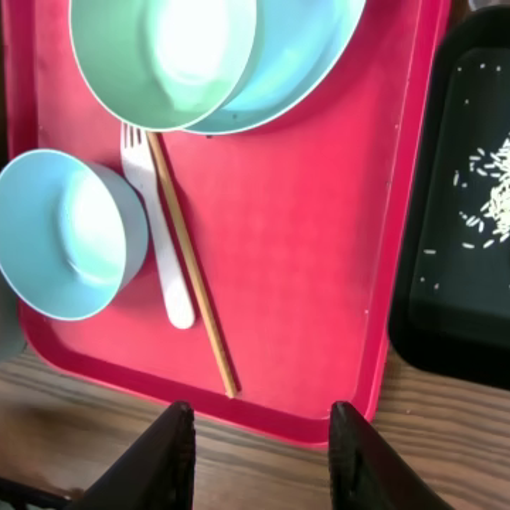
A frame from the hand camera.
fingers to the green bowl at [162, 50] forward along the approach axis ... 10 in.
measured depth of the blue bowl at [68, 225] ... 14 in.
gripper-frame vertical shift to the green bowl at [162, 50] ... 3 in up.
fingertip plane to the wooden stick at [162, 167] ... 10 in.
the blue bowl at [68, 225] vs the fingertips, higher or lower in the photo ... Higher.
